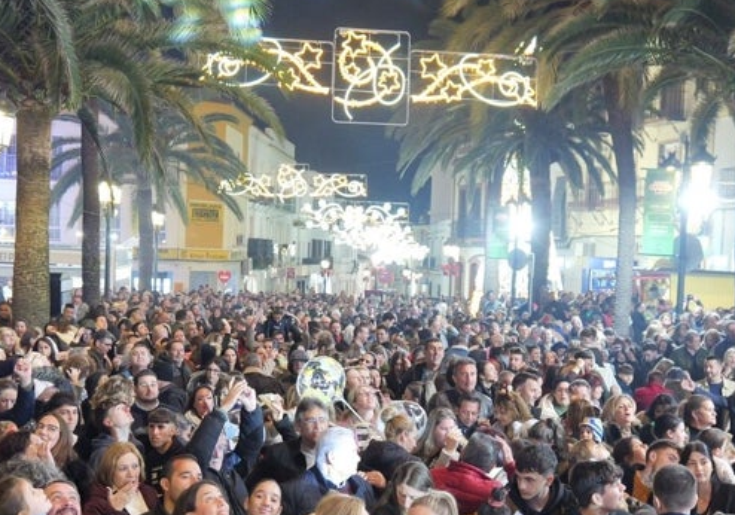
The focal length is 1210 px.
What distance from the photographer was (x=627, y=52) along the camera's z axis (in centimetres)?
1913

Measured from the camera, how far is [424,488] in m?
6.49

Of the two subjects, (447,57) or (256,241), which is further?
(256,241)

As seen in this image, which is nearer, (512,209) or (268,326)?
(268,326)

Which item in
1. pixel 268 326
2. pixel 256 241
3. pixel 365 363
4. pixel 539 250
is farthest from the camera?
pixel 256 241

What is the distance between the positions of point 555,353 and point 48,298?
335 inches

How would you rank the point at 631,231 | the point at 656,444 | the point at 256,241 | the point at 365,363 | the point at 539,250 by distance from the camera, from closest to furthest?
the point at 656,444
the point at 365,363
the point at 631,231
the point at 539,250
the point at 256,241

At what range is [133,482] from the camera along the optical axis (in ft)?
21.8

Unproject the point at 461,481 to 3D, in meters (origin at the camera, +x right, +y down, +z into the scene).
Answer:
(0.58, 1.36, 7.27)

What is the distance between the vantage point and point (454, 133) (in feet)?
101

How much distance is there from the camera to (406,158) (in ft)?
104

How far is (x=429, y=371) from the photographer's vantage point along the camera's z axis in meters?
13.5

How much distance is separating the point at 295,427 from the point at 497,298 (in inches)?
1263

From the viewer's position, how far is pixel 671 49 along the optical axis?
62.7ft

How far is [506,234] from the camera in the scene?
4703 cm

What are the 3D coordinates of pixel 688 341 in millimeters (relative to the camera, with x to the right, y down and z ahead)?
(4681, 1230, 17452)

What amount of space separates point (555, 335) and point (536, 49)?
5.22m

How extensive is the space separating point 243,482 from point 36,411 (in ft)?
5.54

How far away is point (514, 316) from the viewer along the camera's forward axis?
96.6 ft

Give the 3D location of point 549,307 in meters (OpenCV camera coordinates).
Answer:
(4.34, 1.19, 28.54)

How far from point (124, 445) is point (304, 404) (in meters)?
1.64

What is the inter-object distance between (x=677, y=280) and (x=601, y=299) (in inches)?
83.2

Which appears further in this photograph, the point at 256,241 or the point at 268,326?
the point at 256,241
